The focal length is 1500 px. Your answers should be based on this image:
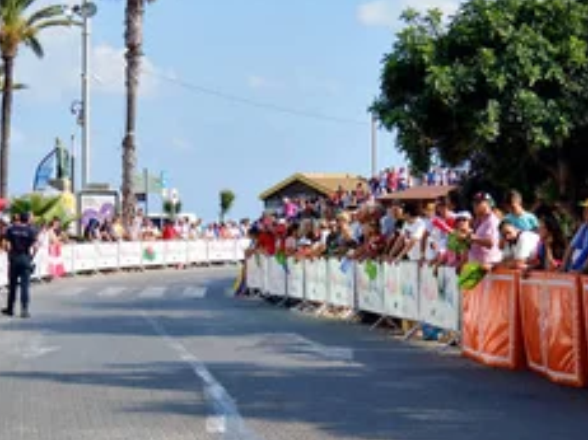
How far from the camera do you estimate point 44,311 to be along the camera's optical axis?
27.3 meters

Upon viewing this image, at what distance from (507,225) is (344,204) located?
26924 mm

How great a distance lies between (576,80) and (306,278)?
6724mm

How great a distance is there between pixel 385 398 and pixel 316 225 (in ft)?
58.2

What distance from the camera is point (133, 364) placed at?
633 inches

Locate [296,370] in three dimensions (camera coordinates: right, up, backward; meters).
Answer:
(0.03, -1.55, -15.50)

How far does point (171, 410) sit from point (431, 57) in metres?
14.1

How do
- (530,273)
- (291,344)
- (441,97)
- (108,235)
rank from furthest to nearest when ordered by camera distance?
(108,235) > (441,97) > (291,344) > (530,273)

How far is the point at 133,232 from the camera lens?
55.3 m

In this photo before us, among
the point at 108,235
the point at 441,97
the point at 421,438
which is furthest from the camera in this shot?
the point at 108,235

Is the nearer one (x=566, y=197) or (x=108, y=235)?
(x=566, y=197)

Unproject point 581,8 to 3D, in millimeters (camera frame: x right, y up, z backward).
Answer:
(4979, 3658, -25843)

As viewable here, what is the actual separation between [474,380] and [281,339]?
569cm

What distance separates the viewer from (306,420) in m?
11.4

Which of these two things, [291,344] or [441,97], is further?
[441,97]

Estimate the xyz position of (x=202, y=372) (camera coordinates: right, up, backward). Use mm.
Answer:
(-925, -1541, -15164)

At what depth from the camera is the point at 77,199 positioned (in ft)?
208

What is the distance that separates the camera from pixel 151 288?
37.7 meters

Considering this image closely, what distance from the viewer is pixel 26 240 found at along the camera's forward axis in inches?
1005

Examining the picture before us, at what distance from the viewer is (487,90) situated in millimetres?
24721

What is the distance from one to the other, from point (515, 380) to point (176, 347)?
5.30 meters

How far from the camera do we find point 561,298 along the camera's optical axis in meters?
14.5
